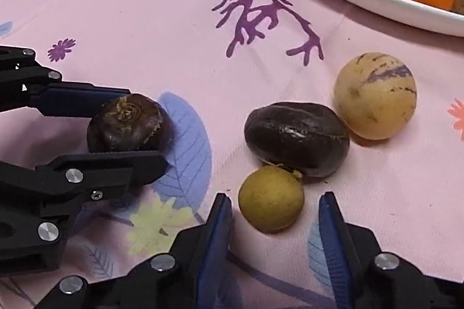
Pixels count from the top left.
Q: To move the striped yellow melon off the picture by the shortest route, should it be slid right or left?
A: right
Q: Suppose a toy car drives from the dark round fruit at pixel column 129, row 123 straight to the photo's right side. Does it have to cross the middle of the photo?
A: yes
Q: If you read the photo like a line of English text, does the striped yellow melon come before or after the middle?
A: after
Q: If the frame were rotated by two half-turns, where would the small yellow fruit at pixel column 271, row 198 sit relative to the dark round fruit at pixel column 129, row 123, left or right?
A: right
